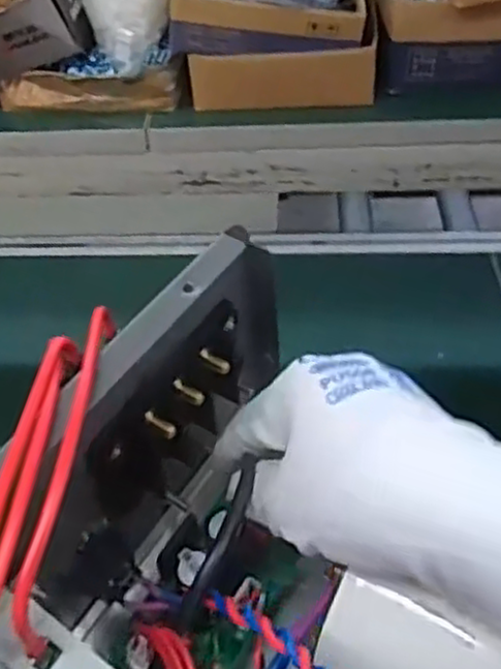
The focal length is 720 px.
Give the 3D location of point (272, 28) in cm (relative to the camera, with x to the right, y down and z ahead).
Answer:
(1.4, -19.9, 44.4)

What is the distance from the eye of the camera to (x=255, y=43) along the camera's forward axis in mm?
459

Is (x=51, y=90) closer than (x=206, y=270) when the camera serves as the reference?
No

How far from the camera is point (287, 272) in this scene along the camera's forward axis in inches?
36.91

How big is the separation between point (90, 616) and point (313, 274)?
0.64m

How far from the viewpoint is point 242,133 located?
1.641ft

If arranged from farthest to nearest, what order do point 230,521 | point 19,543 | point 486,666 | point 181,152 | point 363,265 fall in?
point 363,265 > point 181,152 > point 230,521 > point 486,666 > point 19,543

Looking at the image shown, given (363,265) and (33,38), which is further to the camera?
(363,265)

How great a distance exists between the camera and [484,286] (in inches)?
34.65

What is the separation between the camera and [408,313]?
36.08 inches

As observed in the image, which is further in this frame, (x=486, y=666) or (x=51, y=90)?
(x=51, y=90)

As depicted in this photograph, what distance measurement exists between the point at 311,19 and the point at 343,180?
4.80 inches

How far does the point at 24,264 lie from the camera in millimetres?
1036

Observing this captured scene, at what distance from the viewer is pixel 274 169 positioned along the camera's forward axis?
20.19 inches

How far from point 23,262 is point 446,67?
2.390 feet

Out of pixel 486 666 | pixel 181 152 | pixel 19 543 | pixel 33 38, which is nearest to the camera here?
pixel 19 543

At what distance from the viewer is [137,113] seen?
50.0cm

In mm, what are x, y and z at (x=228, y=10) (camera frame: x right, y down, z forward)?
(-14, -210, 440)

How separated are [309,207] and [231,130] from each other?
0.96 meters

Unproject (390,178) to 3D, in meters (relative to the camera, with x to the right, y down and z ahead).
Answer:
(0.101, -0.113, 0.512)

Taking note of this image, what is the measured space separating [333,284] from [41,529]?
2.424 ft

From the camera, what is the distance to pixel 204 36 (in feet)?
1.50

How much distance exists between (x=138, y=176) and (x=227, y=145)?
0.232 ft
